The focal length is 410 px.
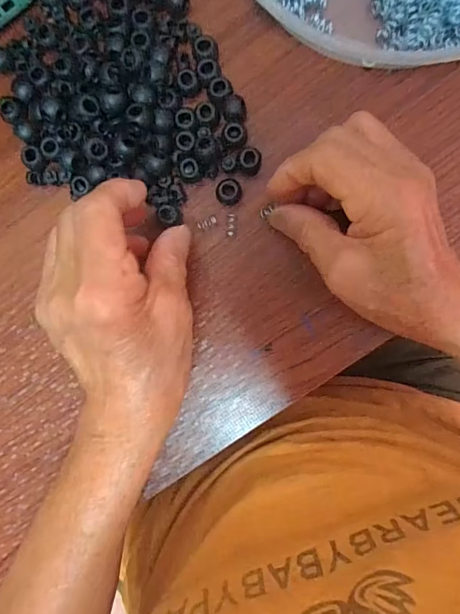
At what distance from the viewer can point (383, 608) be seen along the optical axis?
0.168 metres

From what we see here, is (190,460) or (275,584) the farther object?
(190,460)

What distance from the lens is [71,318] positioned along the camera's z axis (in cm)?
17.1

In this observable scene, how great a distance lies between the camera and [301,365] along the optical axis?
25.8 cm

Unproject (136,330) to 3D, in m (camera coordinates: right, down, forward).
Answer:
(-0.041, 0.010, 0.179)

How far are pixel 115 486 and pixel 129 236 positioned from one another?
134mm

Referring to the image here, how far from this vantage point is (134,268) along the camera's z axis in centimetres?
17.9

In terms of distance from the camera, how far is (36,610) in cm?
20.6

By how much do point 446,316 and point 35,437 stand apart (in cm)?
25.8

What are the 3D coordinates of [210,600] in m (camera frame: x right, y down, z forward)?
(-0.009, 0.144, 0.201)

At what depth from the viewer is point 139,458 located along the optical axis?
0.202 m

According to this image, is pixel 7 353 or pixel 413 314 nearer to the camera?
pixel 413 314

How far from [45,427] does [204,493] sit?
0.115 m

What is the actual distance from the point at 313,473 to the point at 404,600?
93 mm

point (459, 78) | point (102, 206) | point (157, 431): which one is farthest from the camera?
point (459, 78)

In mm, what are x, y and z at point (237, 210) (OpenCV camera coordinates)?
(4, -60, 256)

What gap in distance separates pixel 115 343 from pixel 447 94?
0.242m

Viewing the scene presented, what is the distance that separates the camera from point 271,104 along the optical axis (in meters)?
0.255

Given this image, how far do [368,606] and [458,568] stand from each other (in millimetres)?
41

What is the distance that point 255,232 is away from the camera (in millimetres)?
255

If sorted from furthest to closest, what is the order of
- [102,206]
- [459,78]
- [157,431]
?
[459,78] > [157,431] > [102,206]

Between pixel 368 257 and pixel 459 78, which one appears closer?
pixel 368 257

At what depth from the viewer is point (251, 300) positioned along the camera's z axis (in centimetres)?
25.8
